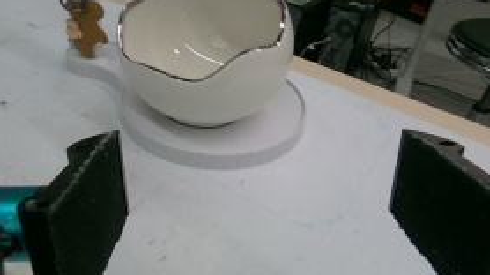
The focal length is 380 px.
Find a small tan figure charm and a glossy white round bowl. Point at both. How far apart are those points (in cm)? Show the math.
Small tan figure charm: at (85, 32), depth ≈ 36.7 cm
Glossy white round bowl: at (205, 30), depth ≈ 34.0 cm
Offset across the image ≈ 11.7 cm
Depth offset = 36.7 − 34.0 = 2.7 cm
Straight-line distance = √(offset across the image² + depth offset²) = √(11.7² + 2.7²) = 12.0 cm
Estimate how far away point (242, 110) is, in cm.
28.8
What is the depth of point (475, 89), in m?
1.910
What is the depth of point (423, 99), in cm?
176.5
